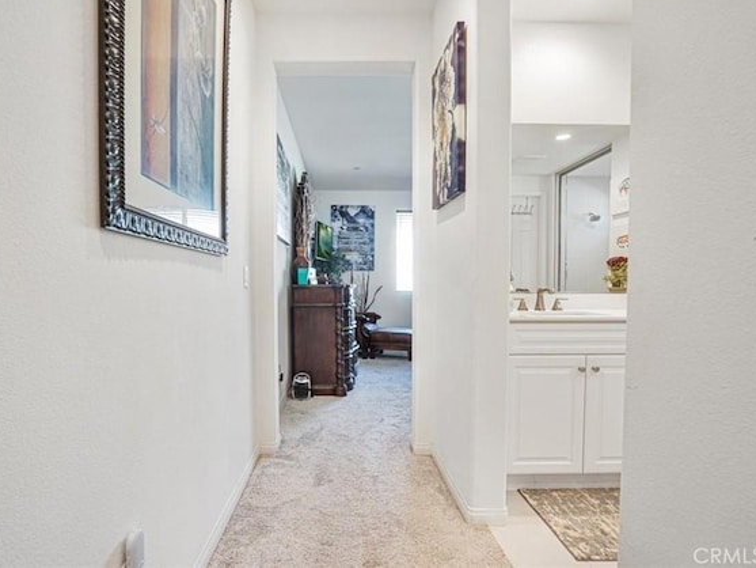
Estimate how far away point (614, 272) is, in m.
2.60
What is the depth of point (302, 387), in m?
3.62
